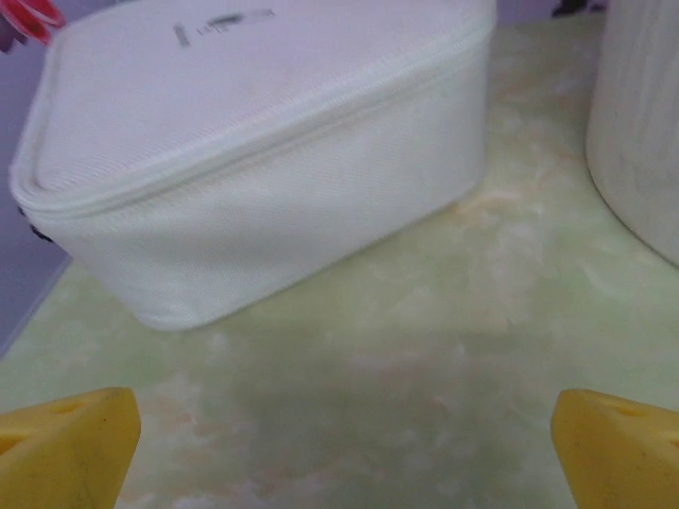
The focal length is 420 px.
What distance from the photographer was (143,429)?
0.18 meters

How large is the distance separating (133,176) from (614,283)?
0.20 meters

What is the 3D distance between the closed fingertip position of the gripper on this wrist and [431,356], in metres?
0.09

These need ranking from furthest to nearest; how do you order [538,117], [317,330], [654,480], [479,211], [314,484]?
[538,117] → [479,211] → [317,330] → [314,484] → [654,480]

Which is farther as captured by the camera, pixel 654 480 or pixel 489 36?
pixel 489 36

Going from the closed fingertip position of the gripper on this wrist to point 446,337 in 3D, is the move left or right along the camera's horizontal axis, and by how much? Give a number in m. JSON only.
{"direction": "right", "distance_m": 0.045}

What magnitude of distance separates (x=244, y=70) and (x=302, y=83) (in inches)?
1.44

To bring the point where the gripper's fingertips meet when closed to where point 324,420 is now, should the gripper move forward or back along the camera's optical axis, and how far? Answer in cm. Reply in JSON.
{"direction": "forward", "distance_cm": 7.5}

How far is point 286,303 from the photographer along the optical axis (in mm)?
213

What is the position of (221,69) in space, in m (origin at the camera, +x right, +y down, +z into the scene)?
(-0.055, -0.085, 0.191)

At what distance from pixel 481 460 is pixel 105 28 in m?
0.34

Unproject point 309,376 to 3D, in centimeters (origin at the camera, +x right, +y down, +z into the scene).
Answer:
(-1.3, 5.4, 18.4)

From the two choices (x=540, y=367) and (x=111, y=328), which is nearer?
(x=540, y=367)

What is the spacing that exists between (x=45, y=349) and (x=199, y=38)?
0.19 m

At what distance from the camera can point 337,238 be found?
0.21 m

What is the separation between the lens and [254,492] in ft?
0.52

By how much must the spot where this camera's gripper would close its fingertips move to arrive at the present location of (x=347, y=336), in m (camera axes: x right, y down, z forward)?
(0.003, 0.008, 0.098)

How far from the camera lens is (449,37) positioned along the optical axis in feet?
0.55

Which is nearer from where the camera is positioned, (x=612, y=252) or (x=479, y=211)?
(x=612, y=252)

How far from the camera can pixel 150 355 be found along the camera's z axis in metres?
0.21

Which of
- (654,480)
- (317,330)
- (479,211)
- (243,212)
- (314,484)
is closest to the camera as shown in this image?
(654,480)

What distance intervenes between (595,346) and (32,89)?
413 mm

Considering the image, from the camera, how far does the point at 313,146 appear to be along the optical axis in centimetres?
17.0

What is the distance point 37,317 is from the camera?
249 mm

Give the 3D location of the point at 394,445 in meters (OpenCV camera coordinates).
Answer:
(0.021, 0.073, 0.158)

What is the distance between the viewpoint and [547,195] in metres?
0.22

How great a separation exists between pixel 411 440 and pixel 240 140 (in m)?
0.13
